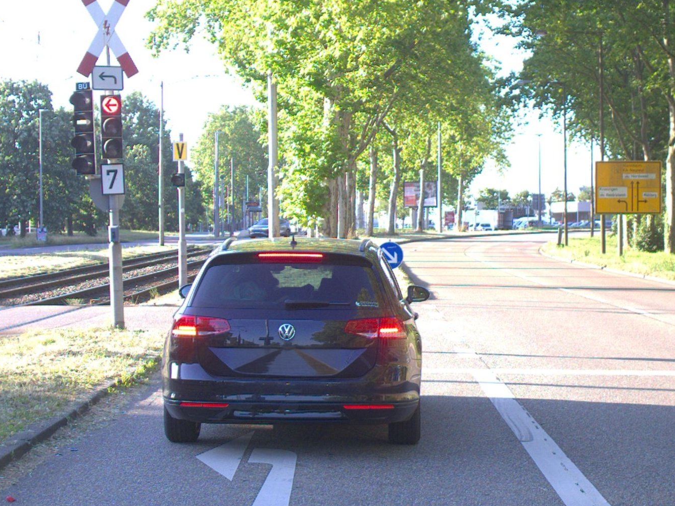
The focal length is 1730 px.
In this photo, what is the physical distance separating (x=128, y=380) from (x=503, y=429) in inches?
164

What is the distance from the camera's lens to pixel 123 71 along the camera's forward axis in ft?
72.3

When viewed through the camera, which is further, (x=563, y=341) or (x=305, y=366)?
(x=563, y=341)

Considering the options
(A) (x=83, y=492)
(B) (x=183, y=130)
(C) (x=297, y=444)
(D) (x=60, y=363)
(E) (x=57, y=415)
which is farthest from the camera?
(B) (x=183, y=130)

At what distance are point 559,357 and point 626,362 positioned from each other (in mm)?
1052

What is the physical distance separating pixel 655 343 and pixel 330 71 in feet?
82.2

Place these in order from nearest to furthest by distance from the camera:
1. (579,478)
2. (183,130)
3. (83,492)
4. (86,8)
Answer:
(83,492)
(579,478)
(86,8)
(183,130)

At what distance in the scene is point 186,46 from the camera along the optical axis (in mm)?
69814

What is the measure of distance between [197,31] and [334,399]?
61.5 metres

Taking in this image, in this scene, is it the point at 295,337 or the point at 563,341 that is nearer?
the point at 295,337

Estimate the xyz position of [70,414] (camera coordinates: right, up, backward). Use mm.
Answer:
(-2047, -1235, -13322)

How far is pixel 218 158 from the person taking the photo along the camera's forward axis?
3460 centimetres

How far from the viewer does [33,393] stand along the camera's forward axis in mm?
14379

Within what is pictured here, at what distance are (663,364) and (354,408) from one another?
9.34 meters

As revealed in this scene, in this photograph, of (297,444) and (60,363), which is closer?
(297,444)

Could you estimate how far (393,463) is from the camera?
1143 cm

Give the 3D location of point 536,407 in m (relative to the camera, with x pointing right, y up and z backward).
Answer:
(1.72, -1.33, -14.98)

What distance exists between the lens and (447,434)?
13.0m

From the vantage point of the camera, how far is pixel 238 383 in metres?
11.3

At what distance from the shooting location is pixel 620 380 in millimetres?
17586

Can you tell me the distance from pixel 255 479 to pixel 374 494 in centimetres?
100

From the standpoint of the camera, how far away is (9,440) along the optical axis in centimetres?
1153

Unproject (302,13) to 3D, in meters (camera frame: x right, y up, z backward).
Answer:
(-0.87, 6.02, -43.91)
